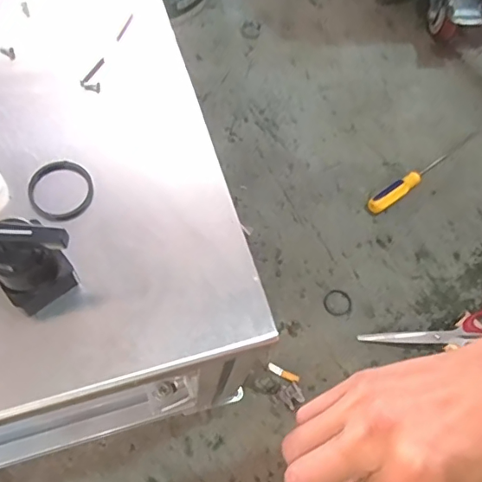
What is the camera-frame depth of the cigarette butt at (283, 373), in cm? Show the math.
Opposite edges: (267, 365), (299, 381)
Real size across the view ≈ 4.2 cm
Apparent size = √((299 − 267)² + (381 − 365)²) = 36 px
Focal length ≈ 500 px
Distance from the camera = focal length × real size / apparent size = 500 × 4.2 / 36 = 58.3 cm
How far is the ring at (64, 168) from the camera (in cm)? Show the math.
Opposite edges: (27, 190), (94, 190)
Real size across the view ≈ 3.6 cm
Apparent size = 94 − 27 = 67 px
Distance from the camera = focal length × real size / apparent size = 500 × 3.6 / 67 = 26.9 cm
